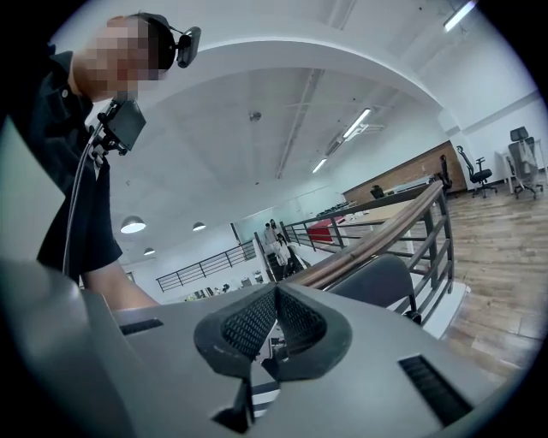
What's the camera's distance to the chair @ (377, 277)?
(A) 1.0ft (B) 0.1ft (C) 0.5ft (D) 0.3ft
(A) 1.0ft

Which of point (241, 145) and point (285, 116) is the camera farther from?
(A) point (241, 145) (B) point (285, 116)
(A) point (241, 145)

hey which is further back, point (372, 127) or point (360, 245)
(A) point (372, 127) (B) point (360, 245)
(A) point (372, 127)

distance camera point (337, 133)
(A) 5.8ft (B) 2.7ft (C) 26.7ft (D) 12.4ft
(D) 12.4ft

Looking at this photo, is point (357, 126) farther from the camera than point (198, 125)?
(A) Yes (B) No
(A) Yes

